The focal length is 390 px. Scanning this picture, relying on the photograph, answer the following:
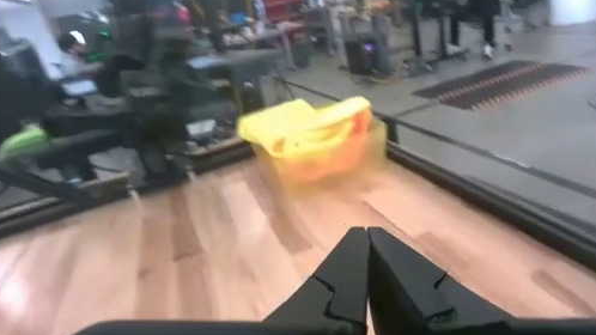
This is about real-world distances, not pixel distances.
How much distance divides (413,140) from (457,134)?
32.0 cm

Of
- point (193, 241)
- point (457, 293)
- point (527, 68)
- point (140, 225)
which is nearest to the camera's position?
point (457, 293)

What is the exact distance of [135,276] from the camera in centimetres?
49.2

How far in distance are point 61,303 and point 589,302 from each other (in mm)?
552

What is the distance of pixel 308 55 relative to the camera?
5.157 metres

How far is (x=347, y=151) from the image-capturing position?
1.923ft

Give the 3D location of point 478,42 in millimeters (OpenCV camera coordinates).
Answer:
(2171, -1508, 4535)

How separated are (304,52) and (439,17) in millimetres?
1726

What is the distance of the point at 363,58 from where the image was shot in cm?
495.7

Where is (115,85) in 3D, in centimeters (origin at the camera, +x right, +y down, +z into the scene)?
(-31.2, -14.1, 69.4)

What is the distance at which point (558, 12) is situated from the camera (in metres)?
4.474

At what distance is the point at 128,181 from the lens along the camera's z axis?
758mm

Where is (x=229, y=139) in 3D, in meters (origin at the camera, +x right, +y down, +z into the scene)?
(-0.153, -0.063, 0.891)

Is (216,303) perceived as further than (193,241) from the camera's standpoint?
No

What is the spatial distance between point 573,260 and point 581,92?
11.072 feet

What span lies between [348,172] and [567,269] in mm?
329

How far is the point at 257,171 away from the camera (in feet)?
2.368

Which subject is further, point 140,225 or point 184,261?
point 140,225

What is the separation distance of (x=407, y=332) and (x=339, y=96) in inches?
171.20

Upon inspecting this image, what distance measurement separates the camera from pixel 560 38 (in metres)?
4.416

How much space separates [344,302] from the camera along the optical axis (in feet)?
0.208

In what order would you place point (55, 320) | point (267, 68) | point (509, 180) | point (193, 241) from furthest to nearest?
point (509, 180), point (267, 68), point (193, 241), point (55, 320)

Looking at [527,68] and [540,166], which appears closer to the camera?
[540,166]
